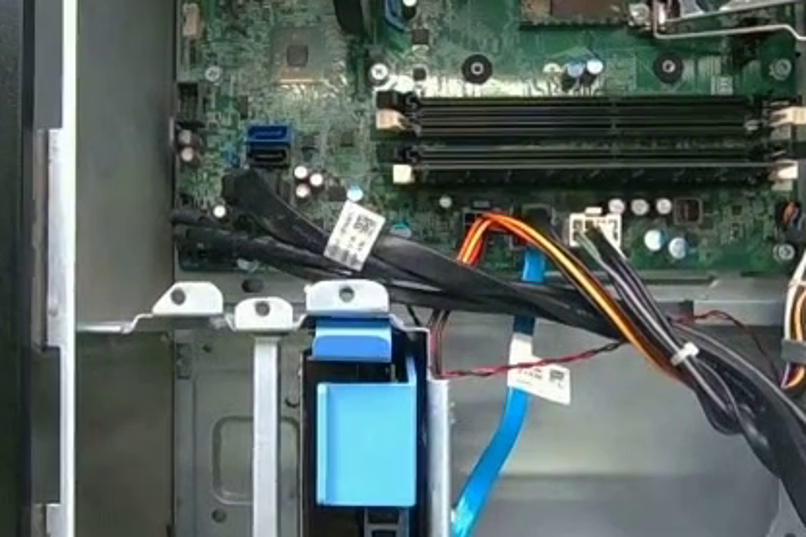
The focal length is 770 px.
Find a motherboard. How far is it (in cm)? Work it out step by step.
Position in the image: (415, 41)
Endpoints: (179, 51), (795, 51)
Size in pixels = 795 - 179 = 616 px
Real size ≈ 24.3 cm
Depth = focal length * real size / size in pixels = 770 * 24.3 / 616 = 30.4 cm
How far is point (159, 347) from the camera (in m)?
0.300
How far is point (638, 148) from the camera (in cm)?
29.1
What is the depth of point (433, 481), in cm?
17.3
